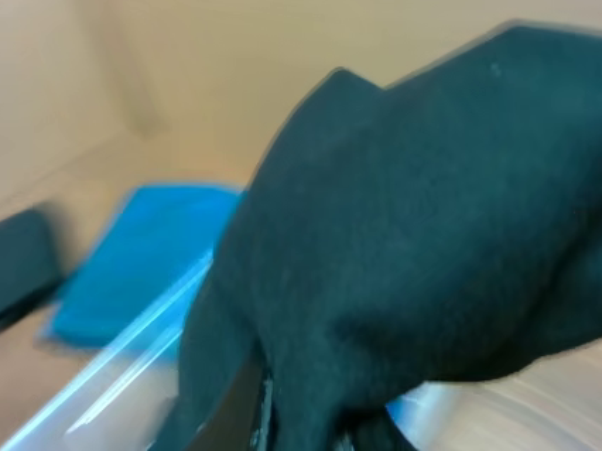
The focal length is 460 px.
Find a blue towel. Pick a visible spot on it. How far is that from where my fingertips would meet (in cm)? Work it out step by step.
Where the fingertips would meet: pixel (298, 363), depth ≈ 9.5 cm
Blue towel: pixel (167, 226), depth ≈ 69.1 cm
Ahead = object depth - fingertip depth = 69.1 - 9.5 = 59.6 cm
Right of the fingertips ≈ -19.9 cm
Down from the fingertips ≈ 1.4 cm
Straight-line distance = √(ahead² + right² + down²) = √(59.6² + (-19.9)² + 1.4²) = 62.9 cm
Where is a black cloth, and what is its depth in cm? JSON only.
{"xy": [447, 243], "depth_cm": 7.0}
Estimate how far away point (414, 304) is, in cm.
6.7
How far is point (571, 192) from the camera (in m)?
0.073
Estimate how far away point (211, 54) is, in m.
0.779
